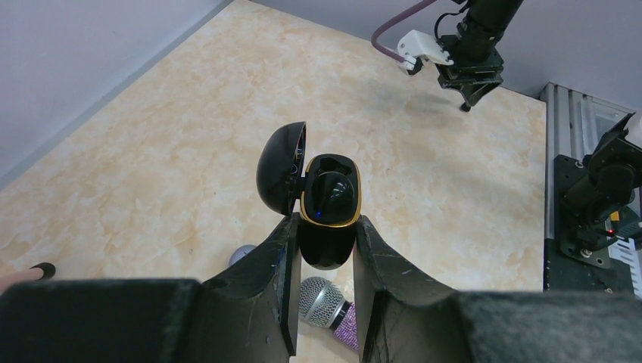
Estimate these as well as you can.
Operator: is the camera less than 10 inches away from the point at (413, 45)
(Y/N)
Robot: N
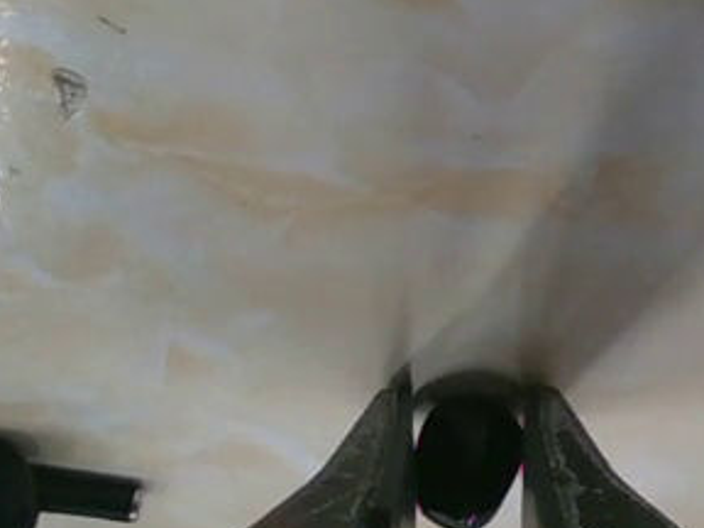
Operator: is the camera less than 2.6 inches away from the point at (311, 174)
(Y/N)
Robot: N
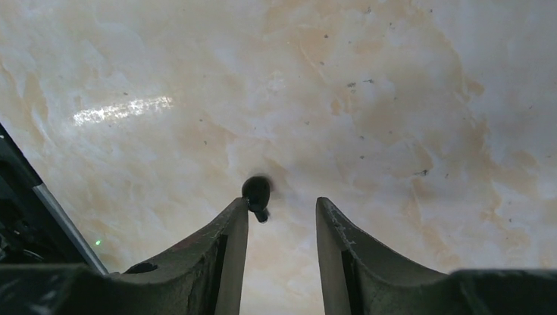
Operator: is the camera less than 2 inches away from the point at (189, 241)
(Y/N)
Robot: N
